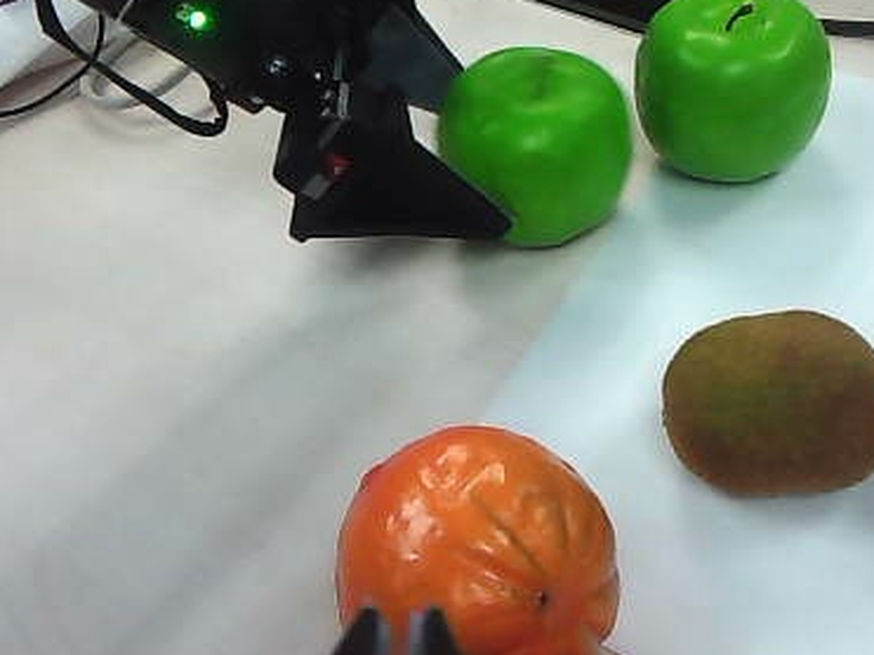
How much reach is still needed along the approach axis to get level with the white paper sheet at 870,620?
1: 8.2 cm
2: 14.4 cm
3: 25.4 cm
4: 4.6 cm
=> 2
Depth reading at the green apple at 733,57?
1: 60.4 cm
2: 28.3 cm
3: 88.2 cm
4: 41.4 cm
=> 4
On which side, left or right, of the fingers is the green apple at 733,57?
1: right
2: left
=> 1
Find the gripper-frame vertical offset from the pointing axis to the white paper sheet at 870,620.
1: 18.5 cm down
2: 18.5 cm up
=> 1
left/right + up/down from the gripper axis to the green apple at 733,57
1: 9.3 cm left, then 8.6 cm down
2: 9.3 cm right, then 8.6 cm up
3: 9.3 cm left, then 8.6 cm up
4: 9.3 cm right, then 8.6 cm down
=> 4
